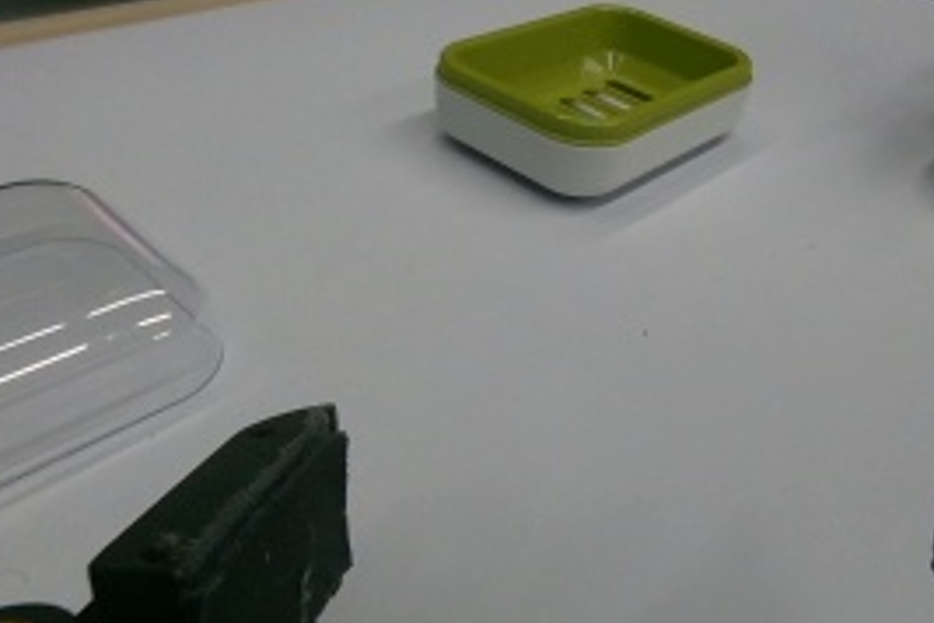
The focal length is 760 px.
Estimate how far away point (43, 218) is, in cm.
25.2
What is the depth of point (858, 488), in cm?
22.1
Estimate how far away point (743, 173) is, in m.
0.348
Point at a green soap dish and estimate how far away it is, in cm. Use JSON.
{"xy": [589, 92], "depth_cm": 36.7}
